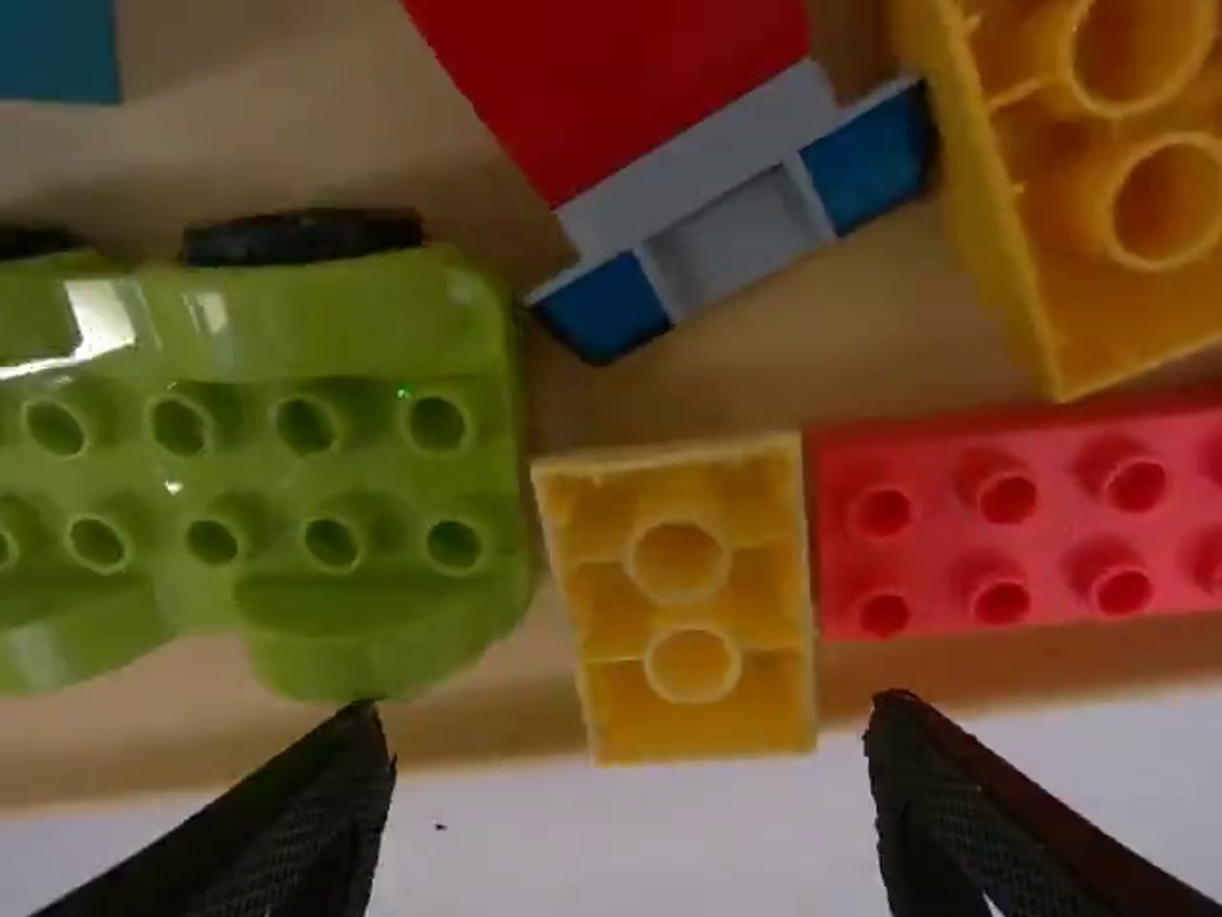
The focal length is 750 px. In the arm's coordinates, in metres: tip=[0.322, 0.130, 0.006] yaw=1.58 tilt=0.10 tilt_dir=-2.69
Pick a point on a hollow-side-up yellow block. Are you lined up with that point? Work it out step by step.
Hollow-side-up yellow block: pixel (690, 612)
Going straight down, the gripper lands at: (634, 683)
Gap right in the picture ≈ 0.008 m
Gap up in the picture ≈ 0.013 m
Picture right, in the arm's axes = (cos(yaw), sin(yaw)) = (cos(1.58), sin(1.58)) = (-0.009, 1.000)
Picture up, in the arm's axes = (-sin(yaw), cos(yaw)) = (-1.000, -0.009)
Move = gap right × picture right + gap up × picture up = 0.008 × (-0.009, 1.000) + 0.013 × (-1.000, -0.009) = (-0.013, 0.008) m
Target = tip + move = (0.322, 0.130) + (-0.013, 0.008) = (0.309, 0.138) m
Distance to move = √((-0.013)² + 0.008²) = 0.015 m
Lined up (within 0.02 m)? 0.015 < 0.02, so yes
